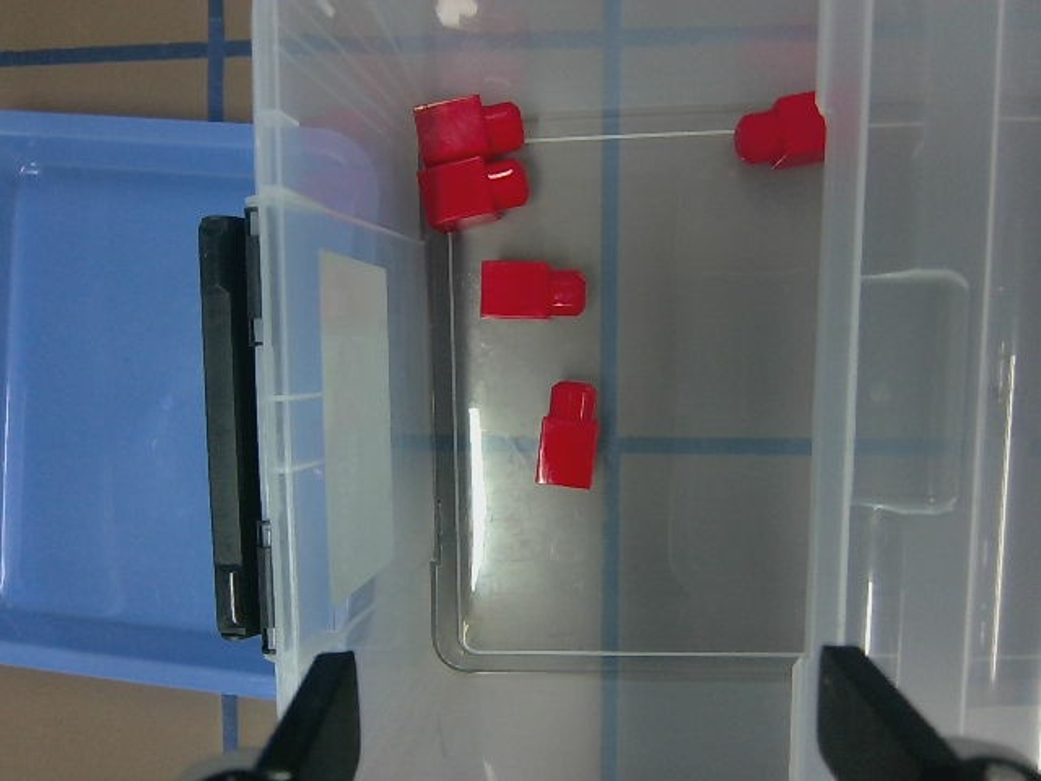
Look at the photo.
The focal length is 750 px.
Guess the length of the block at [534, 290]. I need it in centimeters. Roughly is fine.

I'd put the block at [534, 290] at 6 cm.

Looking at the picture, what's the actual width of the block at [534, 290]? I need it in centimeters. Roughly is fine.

Roughly 3 cm.

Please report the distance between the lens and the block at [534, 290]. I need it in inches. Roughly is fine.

I'd estimate 16 in.

